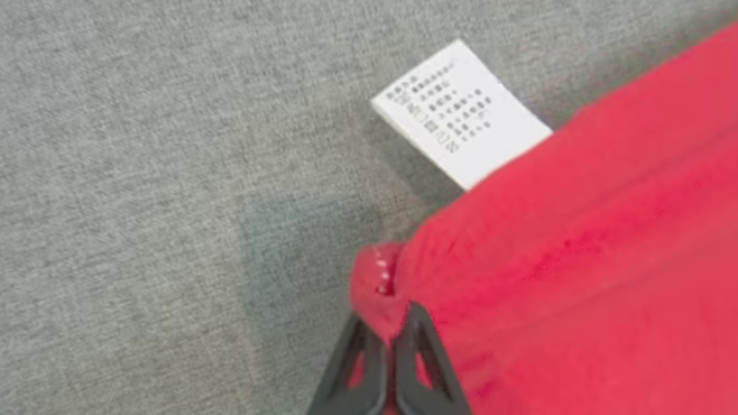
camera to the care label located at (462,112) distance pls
126 millimetres
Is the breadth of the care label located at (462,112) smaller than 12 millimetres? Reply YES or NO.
NO
